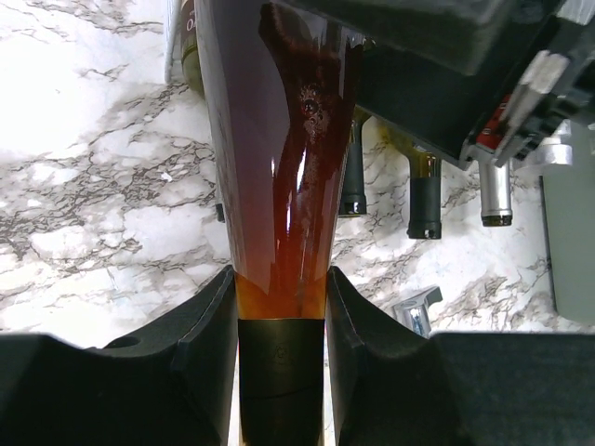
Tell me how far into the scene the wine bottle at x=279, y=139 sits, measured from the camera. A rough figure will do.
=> Its depth is about 0.12 metres.
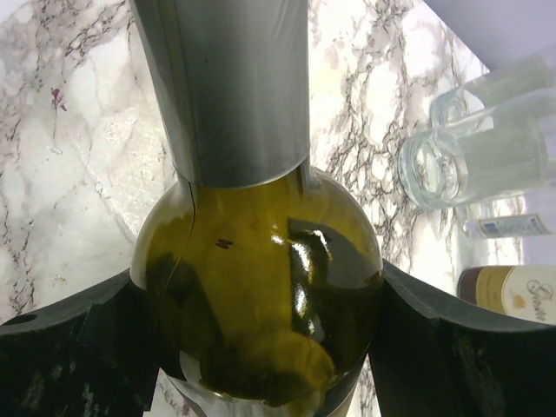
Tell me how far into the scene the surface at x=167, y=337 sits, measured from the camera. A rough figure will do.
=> Its depth is about 0.08 metres.
